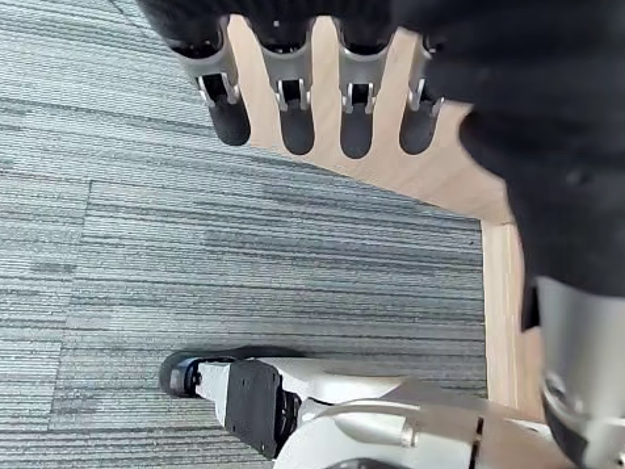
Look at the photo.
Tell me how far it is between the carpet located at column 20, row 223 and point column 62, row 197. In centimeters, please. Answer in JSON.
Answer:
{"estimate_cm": 5.5}
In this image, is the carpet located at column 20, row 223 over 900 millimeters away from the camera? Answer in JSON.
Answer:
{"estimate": false}
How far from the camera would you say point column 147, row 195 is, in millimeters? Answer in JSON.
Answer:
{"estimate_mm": 564}
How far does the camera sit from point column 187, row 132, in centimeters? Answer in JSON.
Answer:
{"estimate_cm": 58.8}
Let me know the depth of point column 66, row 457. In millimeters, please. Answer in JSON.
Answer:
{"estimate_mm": 498}
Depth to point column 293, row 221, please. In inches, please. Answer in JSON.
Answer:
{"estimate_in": 23.2}
